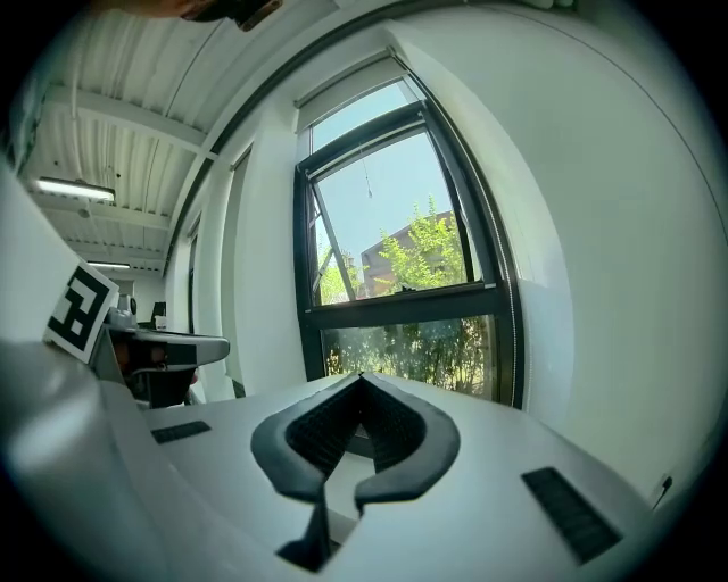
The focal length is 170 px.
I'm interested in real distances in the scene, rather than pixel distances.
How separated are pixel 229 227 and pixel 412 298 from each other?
1365 millimetres

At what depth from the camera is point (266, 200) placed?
2.101 ft

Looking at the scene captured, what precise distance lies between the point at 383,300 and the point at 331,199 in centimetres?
67.7

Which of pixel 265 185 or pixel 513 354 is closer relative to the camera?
pixel 513 354

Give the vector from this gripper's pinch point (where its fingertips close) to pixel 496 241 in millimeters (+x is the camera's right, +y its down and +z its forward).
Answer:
(375, -181, 285)

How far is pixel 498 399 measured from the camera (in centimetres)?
43.5

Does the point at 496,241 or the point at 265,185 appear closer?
the point at 496,241

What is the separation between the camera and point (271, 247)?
0.643m

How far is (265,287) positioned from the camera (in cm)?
59.8

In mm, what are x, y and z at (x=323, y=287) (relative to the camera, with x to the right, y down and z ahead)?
(-199, -6, 894)

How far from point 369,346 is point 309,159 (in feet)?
3.269

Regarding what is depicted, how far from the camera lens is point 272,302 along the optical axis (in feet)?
2.016

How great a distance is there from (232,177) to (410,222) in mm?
1685

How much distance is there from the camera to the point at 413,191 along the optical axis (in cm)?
70.4

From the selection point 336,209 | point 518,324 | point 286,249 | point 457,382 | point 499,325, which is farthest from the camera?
point 336,209

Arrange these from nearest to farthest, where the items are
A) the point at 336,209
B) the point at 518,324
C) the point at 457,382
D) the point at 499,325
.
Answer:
the point at 518,324 → the point at 499,325 → the point at 457,382 → the point at 336,209

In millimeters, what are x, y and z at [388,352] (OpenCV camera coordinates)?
(115, 275, 701)

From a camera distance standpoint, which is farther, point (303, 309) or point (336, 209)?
point (336, 209)

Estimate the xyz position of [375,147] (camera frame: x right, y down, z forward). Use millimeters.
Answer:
(73, -706, 720)

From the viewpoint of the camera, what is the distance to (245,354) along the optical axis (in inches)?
19.97

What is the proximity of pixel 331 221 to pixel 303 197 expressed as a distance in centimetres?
20.1

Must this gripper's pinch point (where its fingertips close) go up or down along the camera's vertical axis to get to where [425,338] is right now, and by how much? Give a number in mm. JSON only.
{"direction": "down", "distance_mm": 141}

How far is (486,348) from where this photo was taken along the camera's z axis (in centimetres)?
52.1

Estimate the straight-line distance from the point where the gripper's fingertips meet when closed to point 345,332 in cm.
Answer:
70.6

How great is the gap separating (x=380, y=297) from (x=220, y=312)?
4.163 feet

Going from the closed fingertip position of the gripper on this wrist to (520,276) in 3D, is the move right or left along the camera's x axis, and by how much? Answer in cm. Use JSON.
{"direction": "right", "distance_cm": 39.9}

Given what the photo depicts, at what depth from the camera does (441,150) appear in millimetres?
496
